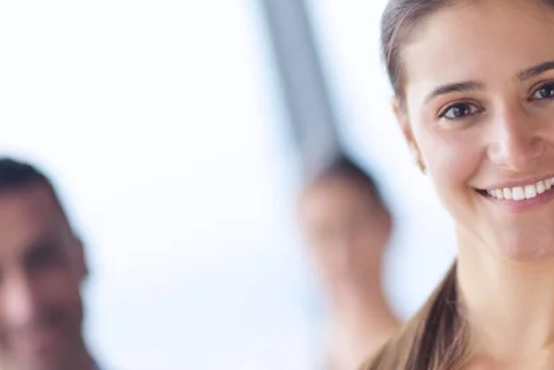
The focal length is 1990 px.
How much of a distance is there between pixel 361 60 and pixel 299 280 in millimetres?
512

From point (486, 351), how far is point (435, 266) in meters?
2.51

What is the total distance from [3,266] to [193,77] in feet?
3.88

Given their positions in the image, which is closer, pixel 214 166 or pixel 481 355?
pixel 481 355

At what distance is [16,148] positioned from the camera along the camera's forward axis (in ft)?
12.9

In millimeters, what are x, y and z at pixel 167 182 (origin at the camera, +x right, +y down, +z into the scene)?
(-228, -4, 4179)

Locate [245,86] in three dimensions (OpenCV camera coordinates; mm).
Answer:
(-68, -214, 4343)

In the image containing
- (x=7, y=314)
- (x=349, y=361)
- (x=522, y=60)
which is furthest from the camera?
(x=349, y=361)

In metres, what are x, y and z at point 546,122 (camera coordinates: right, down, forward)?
(0.23, -0.05, 1.69)

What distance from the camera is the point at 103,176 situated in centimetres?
407

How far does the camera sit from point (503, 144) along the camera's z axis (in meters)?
1.70

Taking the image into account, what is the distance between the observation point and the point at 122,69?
4099 millimetres

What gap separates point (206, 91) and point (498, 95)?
2542 millimetres

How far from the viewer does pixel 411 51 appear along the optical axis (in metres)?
1.79

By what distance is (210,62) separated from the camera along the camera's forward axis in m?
4.25

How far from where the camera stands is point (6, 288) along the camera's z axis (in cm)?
312

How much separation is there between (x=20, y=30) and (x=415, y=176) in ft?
2.95

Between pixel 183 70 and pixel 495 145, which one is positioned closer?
pixel 495 145

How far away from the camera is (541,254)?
1744 millimetres

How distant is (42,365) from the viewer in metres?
3.11

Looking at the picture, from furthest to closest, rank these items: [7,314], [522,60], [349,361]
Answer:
[349,361]
[7,314]
[522,60]

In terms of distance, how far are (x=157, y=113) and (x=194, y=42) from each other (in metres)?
0.19
